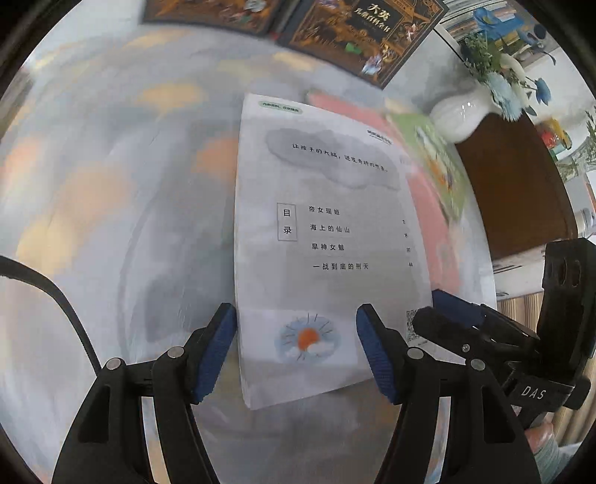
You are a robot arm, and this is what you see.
the surface at (162, 74) depth estimate (millimeters): 137
the surface at (491, 251) camera depth (millimeters): 374
the surface at (261, 439) depth (from camera) (millimeters): 109
measured depth of the surface at (229, 401) (millimeters): 109
